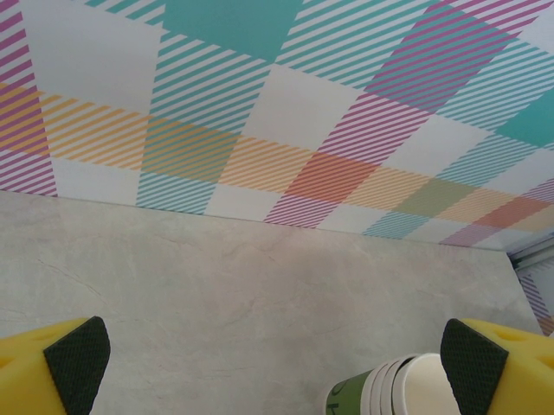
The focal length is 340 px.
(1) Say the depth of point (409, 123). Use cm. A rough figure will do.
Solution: 35 centimetres
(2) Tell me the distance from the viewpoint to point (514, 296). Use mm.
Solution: 645 millimetres
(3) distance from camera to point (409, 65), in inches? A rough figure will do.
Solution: 11 inches
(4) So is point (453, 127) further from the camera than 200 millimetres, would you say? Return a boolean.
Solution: true
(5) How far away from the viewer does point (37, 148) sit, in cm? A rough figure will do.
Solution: 33 centimetres
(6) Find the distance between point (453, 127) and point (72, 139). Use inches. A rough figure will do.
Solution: 15 inches
